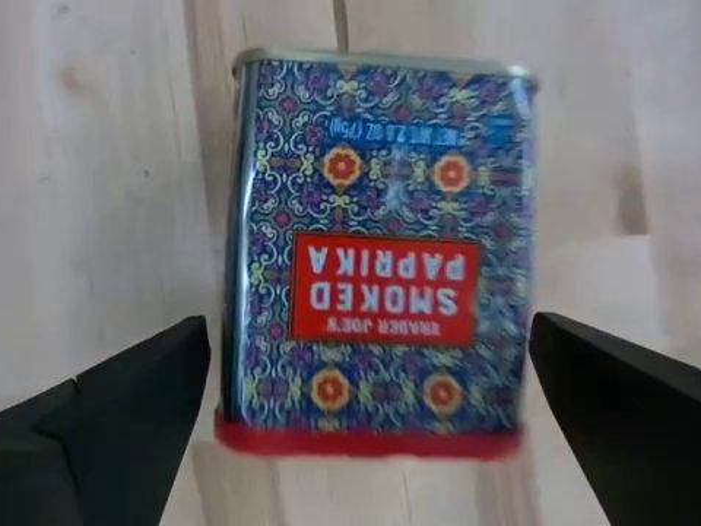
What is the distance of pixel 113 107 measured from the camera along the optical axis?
0.440ft

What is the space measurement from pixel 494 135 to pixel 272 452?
0.251 ft

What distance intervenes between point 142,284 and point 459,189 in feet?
0.30

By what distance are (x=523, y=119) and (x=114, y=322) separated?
11.8cm

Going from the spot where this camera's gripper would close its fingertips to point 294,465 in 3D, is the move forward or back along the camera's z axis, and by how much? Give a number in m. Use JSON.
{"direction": "forward", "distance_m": 0.028}

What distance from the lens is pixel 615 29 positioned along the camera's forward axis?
0.14 meters

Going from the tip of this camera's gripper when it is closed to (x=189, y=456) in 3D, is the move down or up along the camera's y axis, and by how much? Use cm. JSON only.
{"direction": "down", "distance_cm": 3.8}

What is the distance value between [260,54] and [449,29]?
7.5cm

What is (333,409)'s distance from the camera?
0.09 meters

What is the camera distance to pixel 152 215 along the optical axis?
135mm

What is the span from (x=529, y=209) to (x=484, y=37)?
0.07 m

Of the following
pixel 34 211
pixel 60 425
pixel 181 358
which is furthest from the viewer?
pixel 34 211

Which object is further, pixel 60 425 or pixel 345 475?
pixel 345 475

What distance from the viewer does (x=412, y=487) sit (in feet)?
0.46

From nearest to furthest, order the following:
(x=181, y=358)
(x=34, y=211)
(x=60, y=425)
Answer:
(x=60, y=425) < (x=181, y=358) < (x=34, y=211)

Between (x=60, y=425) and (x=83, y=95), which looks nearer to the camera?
(x=60, y=425)

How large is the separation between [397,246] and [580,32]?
10.3 centimetres

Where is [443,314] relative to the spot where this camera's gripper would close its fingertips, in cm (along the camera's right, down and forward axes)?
(1.1, -0.8, -1.4)

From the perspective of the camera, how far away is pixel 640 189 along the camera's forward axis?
0.15 m

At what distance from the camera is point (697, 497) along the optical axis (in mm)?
71

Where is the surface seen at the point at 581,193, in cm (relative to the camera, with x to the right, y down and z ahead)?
(7.0, -2.1, 14.4)

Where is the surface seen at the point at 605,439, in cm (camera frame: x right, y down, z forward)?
(4.7, 3.3, 8.9)

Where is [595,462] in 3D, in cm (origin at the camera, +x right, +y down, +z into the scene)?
(4.8, 3.9, 9.5)

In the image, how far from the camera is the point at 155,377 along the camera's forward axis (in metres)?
0.08

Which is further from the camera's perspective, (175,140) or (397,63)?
(175,140)

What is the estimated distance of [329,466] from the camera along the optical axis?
0.455 feet

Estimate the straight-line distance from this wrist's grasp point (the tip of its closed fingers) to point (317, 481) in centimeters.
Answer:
5.7
